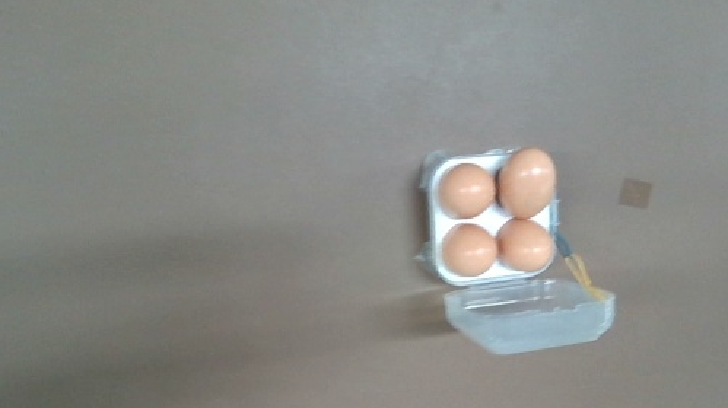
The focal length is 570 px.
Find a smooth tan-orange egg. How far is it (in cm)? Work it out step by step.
Pixel: (469, 249)
Opposite edges: (449, 231), (487, 269)
Size in the image = sqrt((487 - 449)**2 + (269 - 231)**2) = 54 px
Real size ~ 4.1 cm
Distance = focal length * real size / size in the image = 570 * 4.1 / 54 = 43.3 cm
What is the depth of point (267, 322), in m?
0.46
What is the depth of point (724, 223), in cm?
52.8
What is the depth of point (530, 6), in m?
0.44
